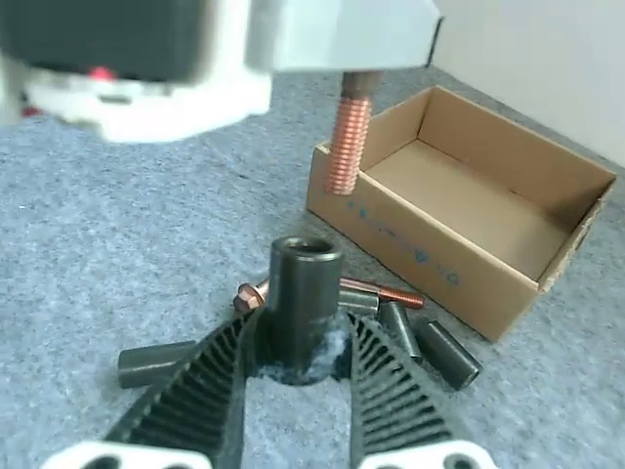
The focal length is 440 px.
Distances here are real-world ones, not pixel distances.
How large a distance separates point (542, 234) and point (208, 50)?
12.16 inches

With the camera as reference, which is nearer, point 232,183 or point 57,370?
point 57,370

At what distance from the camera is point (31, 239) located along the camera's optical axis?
10.11 inches

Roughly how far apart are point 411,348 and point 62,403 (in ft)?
0.54

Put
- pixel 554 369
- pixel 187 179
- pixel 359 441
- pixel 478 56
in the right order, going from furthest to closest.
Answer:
pixel 478 56, pixel 187 179, pixel 554 369, pixel 359 441

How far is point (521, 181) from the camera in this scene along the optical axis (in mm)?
340

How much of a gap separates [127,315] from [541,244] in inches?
10.62

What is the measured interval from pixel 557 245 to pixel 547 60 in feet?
0.68

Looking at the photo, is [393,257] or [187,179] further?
[187,179]

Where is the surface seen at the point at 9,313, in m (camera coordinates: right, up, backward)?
(-0.160, -0.040, -0.223)

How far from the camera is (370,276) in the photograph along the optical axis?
0.27 meters

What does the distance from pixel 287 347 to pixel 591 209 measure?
28.1 cm

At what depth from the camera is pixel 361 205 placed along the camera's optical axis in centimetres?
26.5

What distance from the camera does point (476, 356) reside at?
244 mm

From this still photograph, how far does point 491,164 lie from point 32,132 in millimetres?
348

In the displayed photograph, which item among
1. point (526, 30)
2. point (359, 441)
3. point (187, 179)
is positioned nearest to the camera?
point (359, 441)

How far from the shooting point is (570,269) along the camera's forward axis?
0.30 m

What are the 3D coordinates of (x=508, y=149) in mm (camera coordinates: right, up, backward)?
(140, 64, -335)

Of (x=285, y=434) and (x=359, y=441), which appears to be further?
(x=285, y=434)

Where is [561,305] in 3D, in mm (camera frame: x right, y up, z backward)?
(149, -44, -279)

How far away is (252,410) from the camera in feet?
0.68

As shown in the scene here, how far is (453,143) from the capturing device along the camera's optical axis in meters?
0.36

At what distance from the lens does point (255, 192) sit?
12.28 inches
